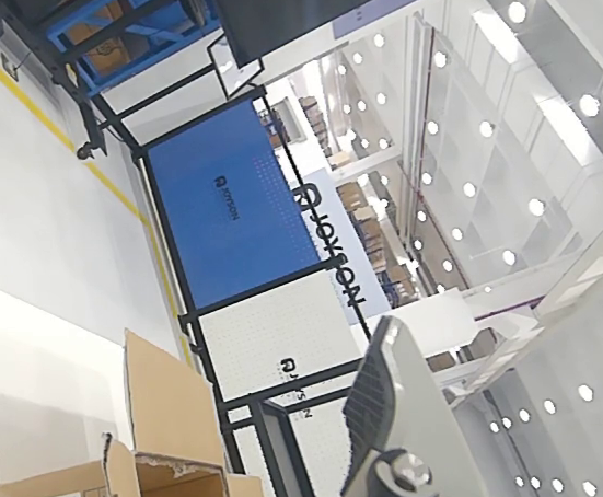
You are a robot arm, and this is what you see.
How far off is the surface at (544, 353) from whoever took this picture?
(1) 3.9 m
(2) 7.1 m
2
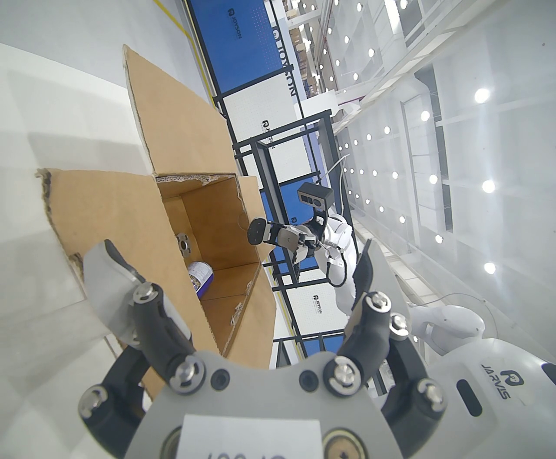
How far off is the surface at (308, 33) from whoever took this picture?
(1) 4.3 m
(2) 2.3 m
1
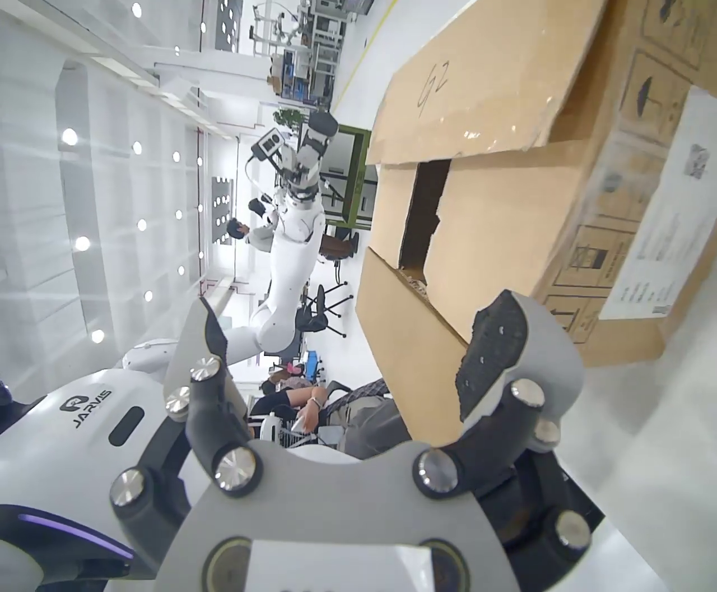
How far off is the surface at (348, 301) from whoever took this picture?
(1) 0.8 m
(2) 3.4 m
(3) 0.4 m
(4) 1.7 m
2
